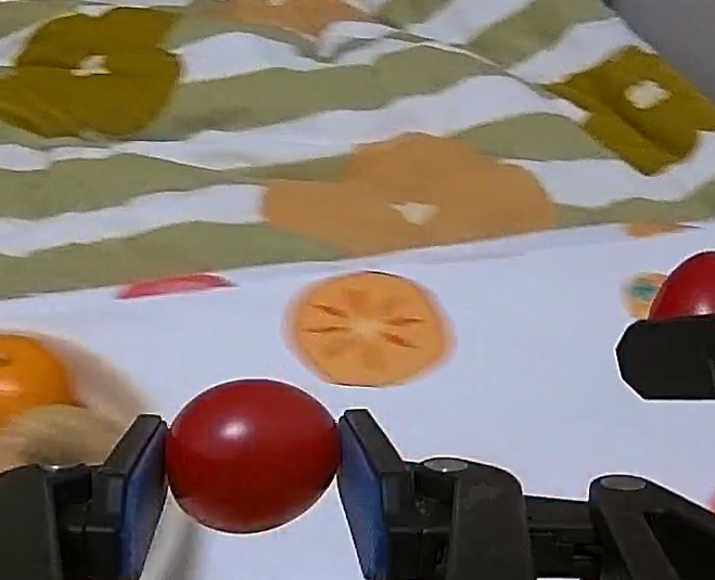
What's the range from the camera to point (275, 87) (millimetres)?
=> 888mm.
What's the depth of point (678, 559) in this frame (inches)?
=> 4in.
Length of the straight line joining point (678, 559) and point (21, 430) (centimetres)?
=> 25cm.
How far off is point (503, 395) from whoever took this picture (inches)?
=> 15in.
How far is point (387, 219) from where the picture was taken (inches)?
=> 30in.
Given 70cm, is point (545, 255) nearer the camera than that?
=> Yes.
